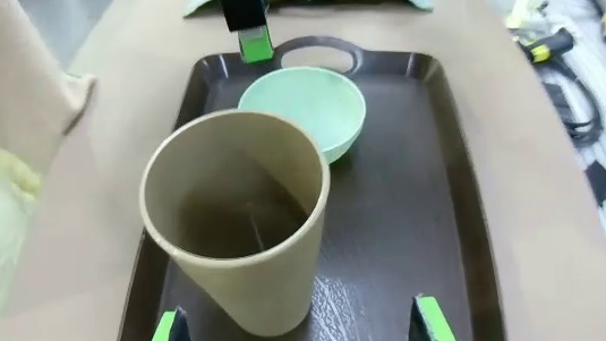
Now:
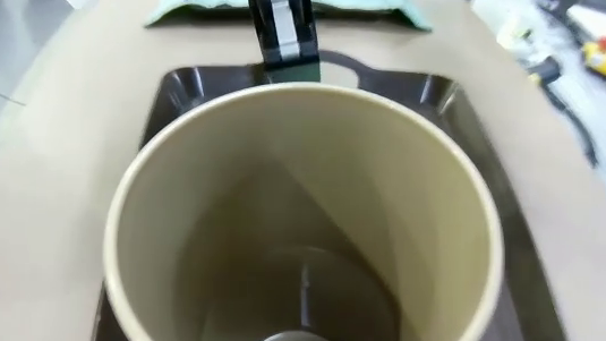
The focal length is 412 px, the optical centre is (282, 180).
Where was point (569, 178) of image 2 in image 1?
[538, 143]
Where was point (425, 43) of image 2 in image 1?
[423, 22]
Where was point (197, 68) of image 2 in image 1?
[222, 55]
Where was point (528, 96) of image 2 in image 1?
[514, 69]
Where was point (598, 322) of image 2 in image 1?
[543, 268]
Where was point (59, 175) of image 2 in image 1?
[117, 142]
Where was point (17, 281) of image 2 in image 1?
[86, 220]
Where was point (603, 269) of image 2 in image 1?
[556, 223]
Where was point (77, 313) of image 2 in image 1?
[129, 239]
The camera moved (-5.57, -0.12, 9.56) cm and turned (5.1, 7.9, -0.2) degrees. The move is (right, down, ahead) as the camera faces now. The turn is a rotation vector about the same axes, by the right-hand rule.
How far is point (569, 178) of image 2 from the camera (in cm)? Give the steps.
Match in image 1: (538, 143)
Lens distortion: too large to triangulate
Estimated depth ≈ 33.8 cm
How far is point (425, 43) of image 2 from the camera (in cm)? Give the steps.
Match in image 1: (423, 22)
Lens distortion: too large to triangulate
Estimated depth ≈ 48.4 cm
